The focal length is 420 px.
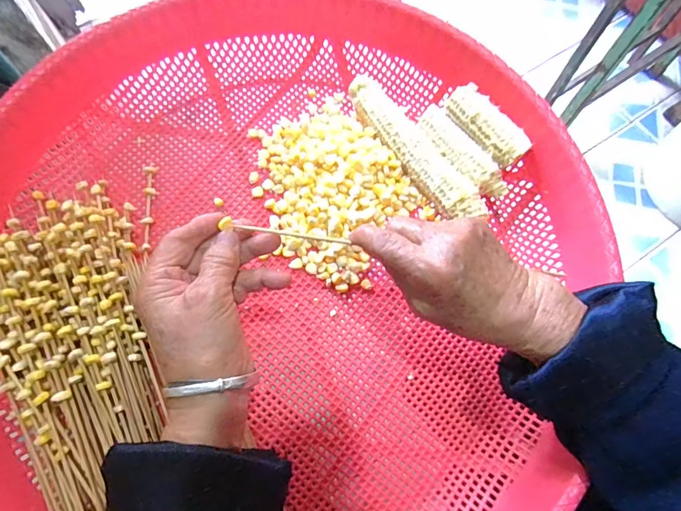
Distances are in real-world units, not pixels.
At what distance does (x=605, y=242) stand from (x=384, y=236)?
19.5 cm

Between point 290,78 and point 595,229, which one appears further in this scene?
point 290,78

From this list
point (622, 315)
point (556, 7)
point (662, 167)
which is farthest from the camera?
point (556, 7)

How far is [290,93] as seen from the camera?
42.4 centimetres

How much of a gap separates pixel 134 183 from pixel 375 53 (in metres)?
0.262

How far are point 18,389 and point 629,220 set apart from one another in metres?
1.026

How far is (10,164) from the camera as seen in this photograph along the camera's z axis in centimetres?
35.3

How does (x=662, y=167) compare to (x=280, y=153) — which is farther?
(x=662, y=167)

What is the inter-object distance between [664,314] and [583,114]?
1.582ft

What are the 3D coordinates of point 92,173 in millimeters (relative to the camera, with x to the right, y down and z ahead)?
(-231, -76, 393)

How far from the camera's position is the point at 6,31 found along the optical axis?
79.5cm

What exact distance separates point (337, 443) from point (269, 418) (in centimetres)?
5.8

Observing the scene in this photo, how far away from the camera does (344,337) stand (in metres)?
0.359

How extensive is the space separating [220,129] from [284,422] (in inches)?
10.78

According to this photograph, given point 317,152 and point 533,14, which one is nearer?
point 317,152

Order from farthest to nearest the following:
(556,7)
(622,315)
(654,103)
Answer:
(556,7), (654,103), (622,315)

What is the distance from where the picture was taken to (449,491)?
0.336m

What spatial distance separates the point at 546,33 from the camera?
3.693 ft

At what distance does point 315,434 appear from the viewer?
33.9cm

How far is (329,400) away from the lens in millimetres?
345

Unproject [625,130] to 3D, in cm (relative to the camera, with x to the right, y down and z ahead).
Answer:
(66.2, -29.0, 98.2)

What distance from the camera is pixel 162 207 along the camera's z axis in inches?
15.03

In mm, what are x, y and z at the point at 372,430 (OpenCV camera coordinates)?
(26, 141, 342)
